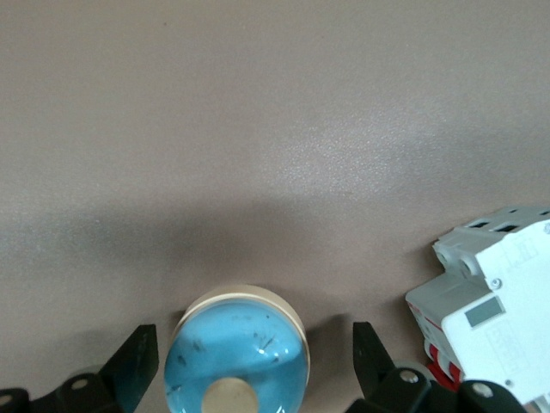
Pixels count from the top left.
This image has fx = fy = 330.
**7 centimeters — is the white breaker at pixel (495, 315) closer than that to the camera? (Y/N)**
N

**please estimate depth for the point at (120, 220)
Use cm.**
15.2 centimeters

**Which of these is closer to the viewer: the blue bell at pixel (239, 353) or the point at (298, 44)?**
the blue bell at pixel (239, 353)

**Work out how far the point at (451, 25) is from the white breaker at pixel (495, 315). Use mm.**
128 millimeters

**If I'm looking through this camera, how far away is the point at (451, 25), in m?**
0.152 meters

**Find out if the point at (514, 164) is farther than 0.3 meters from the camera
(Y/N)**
N

